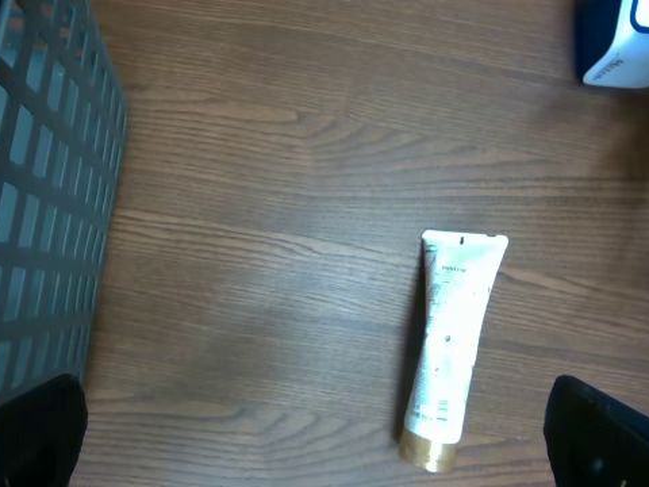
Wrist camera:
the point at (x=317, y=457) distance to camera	15.7 inches
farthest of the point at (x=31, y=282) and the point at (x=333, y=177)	the point at (x=333, y=177)
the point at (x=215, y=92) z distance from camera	16.9 inches
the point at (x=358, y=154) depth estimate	17.3 inches
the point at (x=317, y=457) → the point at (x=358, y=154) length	11.4 inches
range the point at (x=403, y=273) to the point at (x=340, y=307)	2.8 inches
